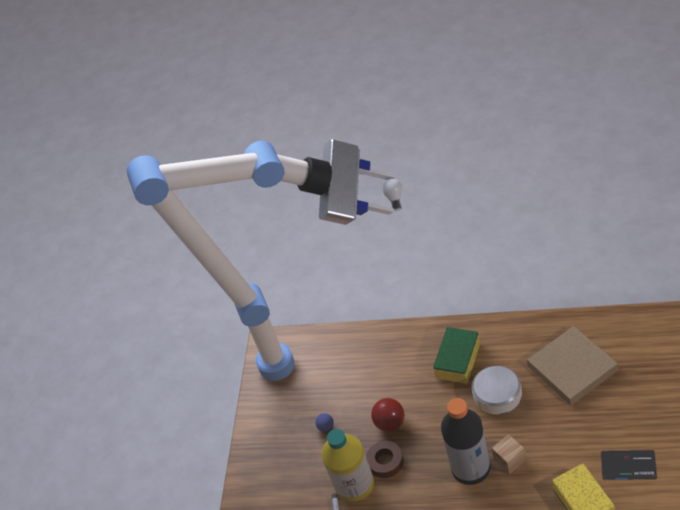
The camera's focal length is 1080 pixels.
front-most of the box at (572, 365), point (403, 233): the box at (572, 365)
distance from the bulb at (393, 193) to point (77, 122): 2.57m
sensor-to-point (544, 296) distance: 3.12m
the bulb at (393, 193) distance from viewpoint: 1.83m
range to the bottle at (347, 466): 1.75m
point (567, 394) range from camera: 1.85m
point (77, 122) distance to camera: 4.12m
